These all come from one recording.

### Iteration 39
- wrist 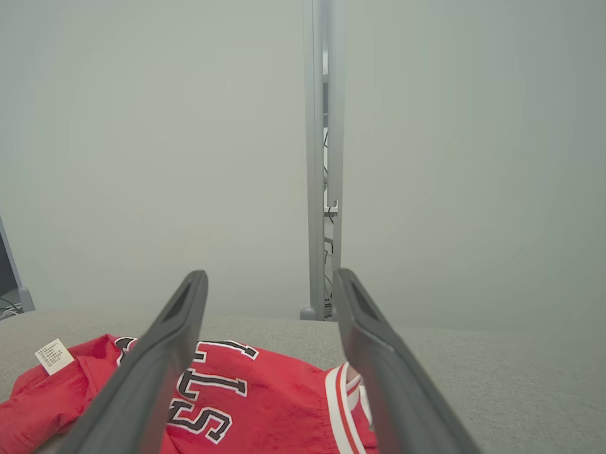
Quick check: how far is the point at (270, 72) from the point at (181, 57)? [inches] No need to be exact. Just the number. 8

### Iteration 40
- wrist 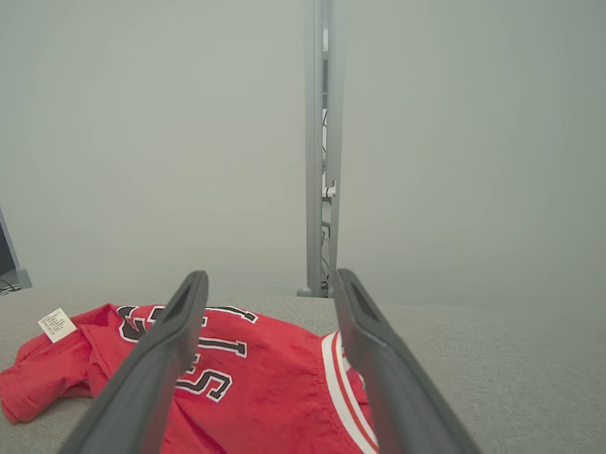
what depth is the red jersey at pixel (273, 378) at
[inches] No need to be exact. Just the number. 8
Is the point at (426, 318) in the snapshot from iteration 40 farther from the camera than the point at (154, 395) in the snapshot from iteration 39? Yes

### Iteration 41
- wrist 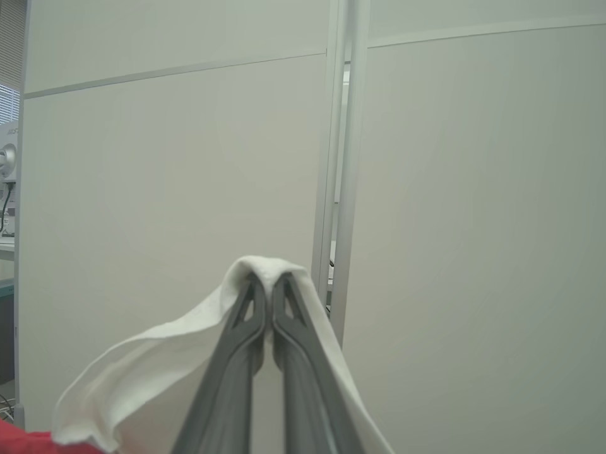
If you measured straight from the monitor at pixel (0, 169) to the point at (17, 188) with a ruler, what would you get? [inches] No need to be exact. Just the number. 5
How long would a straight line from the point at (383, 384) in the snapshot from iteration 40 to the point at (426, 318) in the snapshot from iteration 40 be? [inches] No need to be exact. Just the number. 15
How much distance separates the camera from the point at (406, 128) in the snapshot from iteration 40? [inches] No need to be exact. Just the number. 25

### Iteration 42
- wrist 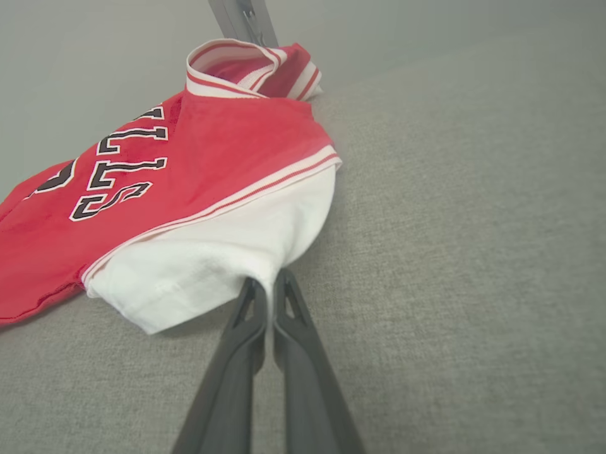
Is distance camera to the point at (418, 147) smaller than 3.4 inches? No
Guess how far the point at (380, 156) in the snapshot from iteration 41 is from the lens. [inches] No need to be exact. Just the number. 25
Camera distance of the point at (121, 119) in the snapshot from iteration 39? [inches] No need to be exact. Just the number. 27
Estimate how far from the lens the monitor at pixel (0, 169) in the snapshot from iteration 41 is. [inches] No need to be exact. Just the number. 35
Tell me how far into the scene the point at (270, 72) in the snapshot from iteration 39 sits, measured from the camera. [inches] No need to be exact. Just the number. 25
